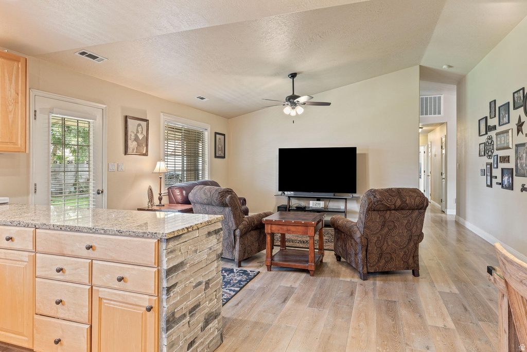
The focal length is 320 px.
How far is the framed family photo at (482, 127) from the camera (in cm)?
556.0
